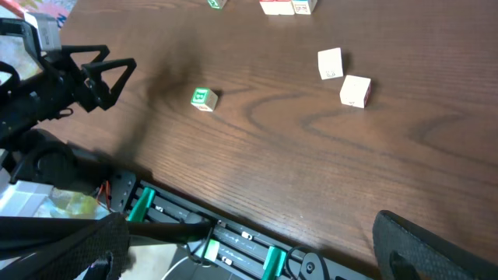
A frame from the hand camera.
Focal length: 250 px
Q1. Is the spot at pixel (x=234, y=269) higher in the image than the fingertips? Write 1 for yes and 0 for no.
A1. 0

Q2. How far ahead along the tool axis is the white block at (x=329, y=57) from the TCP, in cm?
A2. about 29.0cm

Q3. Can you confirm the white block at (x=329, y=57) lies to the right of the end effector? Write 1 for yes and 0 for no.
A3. 1

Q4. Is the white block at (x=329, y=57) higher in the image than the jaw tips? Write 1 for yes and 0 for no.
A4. 1

